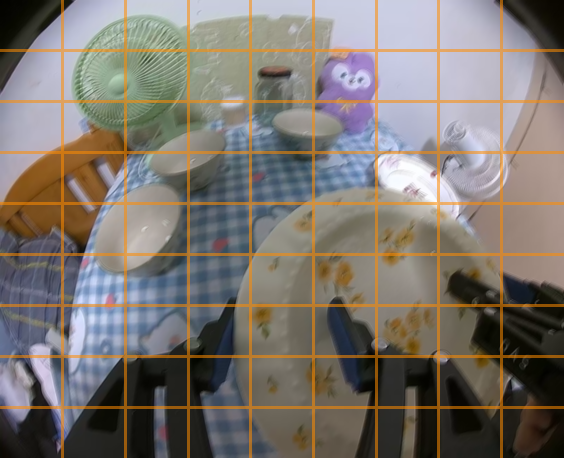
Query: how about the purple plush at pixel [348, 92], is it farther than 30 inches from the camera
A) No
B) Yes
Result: A) No
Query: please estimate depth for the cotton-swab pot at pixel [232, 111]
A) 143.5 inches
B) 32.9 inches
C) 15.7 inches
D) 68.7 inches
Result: C) 15.7 inches
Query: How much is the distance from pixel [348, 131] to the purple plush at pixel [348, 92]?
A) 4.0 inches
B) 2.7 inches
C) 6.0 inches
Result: A) 4.0 inches
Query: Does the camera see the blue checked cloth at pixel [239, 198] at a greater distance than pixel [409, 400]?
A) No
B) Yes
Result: B) Yes
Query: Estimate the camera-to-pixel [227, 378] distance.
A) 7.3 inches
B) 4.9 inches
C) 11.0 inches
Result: A) 7.3 inches
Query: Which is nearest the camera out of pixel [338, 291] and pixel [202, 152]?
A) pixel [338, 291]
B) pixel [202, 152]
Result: A) pixel [338, 291]
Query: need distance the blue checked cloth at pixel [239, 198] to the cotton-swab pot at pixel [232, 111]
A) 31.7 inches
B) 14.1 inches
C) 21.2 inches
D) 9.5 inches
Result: D) 9.5 inches
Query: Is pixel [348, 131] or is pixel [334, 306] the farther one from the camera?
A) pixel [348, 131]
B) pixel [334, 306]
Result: A) pixel [348, 131]
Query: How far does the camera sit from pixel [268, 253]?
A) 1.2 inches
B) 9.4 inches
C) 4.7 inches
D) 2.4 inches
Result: C) 4.7 inches
